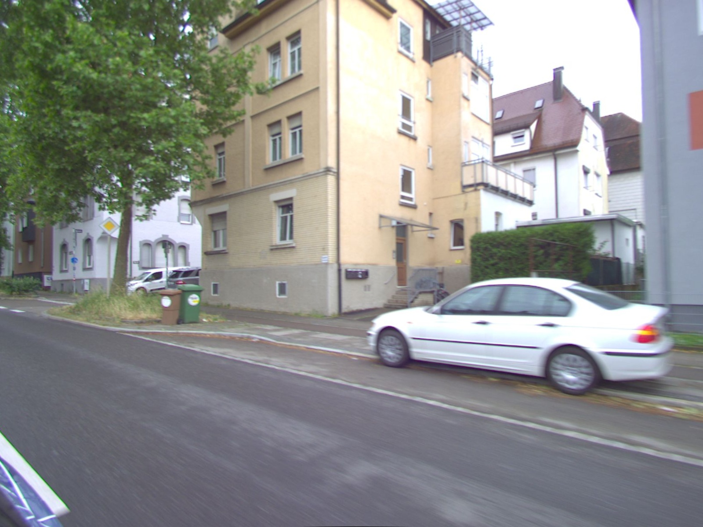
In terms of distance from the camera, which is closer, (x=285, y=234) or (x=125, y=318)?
(x=125, y=318)

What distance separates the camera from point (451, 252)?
803 inches

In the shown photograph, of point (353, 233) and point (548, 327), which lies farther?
point (353, 233)

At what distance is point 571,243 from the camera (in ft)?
49.4

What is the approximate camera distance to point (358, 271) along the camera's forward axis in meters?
16.6

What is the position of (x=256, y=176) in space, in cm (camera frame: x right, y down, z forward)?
(-406, -363, 1883)

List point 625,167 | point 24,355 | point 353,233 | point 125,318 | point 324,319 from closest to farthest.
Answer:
point 24,355, point 125,318, point 324,319, point 353,233, point 625,167

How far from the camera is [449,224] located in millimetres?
20516

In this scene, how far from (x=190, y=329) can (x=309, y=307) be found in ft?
18.4

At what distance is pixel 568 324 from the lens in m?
5.45

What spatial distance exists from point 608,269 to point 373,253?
9.56 meters

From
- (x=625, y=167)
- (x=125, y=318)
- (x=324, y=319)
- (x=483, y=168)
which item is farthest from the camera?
(x=625, y=167)

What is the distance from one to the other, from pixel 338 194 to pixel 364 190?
66.7 inches

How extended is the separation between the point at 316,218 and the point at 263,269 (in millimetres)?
3564

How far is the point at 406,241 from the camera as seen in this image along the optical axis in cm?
1954

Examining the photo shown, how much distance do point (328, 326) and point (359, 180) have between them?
6348 millimetres

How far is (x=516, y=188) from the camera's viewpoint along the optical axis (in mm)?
22065

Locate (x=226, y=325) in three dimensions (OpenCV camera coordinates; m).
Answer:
(-3.47, 1.67, 12.22)

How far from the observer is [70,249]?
35136mm

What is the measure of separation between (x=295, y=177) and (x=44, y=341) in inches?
390

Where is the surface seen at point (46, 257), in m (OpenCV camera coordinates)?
(-28.30, -0.55, 41.14)

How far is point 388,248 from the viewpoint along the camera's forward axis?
18336 millimetres

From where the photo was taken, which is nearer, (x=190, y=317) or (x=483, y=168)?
(x=190, y=317)
